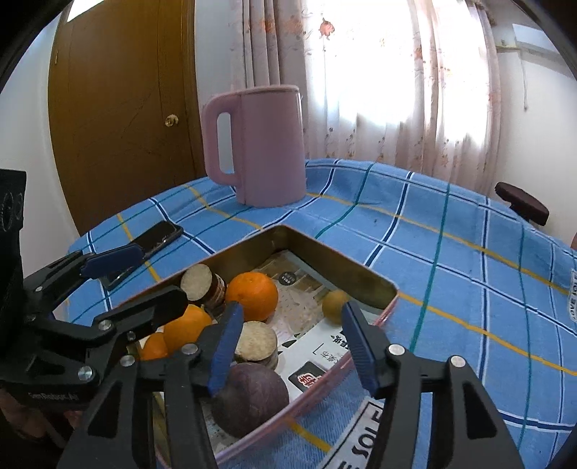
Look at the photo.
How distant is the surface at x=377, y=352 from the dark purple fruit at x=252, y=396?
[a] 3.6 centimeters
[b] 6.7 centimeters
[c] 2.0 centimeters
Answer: b
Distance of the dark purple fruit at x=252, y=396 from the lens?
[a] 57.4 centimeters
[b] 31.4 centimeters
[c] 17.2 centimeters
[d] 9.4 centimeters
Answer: d
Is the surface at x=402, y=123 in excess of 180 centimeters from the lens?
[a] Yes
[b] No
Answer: b
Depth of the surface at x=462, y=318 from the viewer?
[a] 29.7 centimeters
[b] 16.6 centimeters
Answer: b
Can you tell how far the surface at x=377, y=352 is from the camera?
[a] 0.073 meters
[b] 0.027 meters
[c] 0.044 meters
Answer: a
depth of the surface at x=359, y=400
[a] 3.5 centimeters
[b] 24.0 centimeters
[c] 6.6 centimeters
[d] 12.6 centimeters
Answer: d
